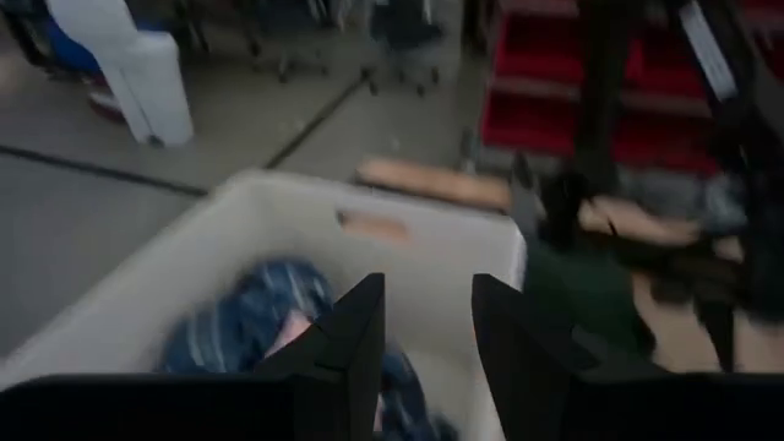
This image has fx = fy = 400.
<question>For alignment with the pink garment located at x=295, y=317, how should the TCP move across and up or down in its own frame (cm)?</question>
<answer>Left: 9.8cm; down: 14.1cm</answer>
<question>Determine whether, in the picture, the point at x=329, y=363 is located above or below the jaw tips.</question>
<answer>Below</answer>
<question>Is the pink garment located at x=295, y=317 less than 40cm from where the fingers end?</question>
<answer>Yes</answer>
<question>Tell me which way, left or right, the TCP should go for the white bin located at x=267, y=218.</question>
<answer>Left</answer>
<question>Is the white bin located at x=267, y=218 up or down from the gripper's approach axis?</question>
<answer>Down</answer>
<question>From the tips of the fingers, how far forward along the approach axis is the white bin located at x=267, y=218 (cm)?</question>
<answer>31.9cm</answer>
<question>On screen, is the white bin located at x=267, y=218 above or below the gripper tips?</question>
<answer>Above</answer>
